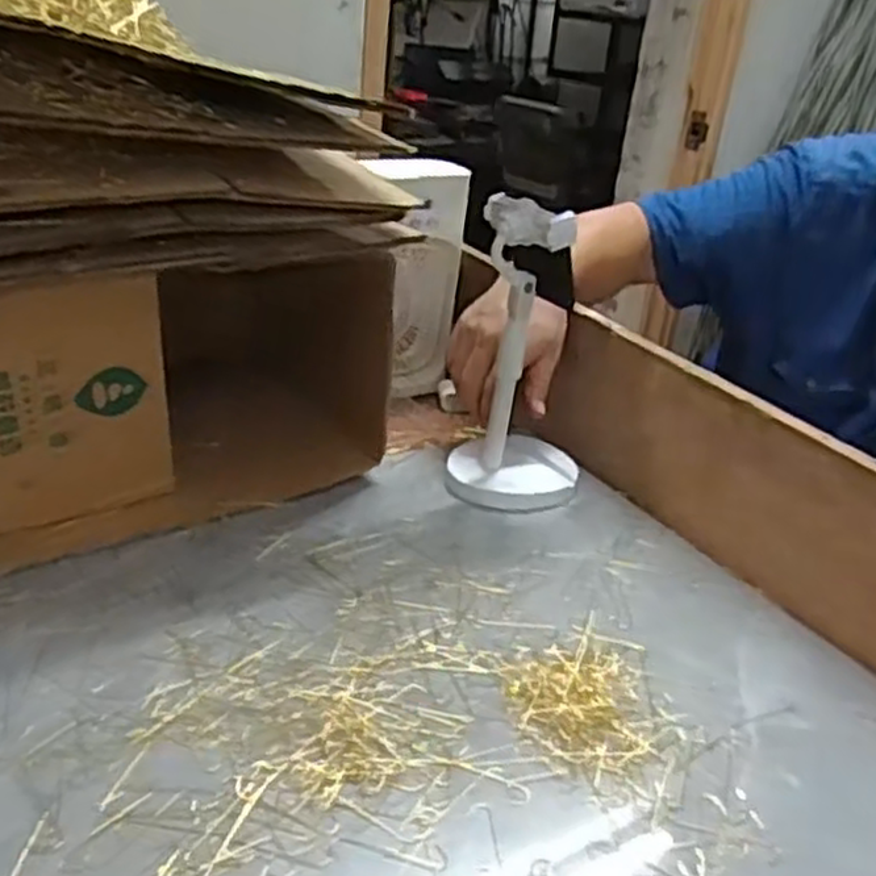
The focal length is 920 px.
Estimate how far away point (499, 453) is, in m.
0.749
